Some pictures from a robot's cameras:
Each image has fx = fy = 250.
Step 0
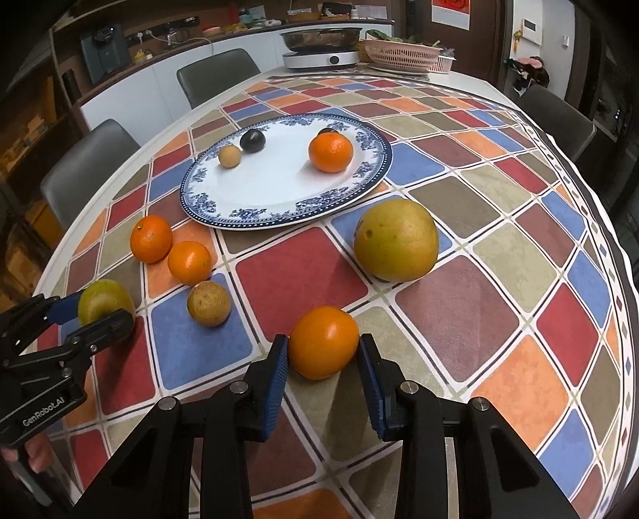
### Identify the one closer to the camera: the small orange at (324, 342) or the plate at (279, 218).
the small orange

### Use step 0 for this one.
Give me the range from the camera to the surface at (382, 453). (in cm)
roughly 9.6 cm

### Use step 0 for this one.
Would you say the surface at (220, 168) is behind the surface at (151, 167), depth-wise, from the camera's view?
no

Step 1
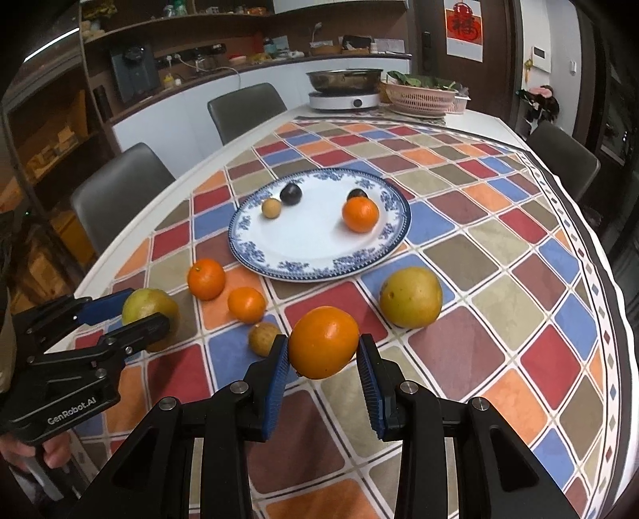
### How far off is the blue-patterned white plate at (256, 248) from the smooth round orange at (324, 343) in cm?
roughly 18.0 cm

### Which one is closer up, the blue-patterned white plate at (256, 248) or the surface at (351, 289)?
the surface at (351, 289)

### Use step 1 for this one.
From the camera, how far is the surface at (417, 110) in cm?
roughly 57.3 cm

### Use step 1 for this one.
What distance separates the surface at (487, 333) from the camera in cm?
roughly 17.5 cm

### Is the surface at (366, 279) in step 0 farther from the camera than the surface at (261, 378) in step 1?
yes

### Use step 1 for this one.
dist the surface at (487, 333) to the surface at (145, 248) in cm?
roughly 45.0 cm

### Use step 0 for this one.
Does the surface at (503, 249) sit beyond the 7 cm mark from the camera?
yes

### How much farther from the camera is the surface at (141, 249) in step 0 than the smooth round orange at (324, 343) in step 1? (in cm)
5.1 cm

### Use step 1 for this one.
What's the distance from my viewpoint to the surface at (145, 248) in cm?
roughly 31.0 cm

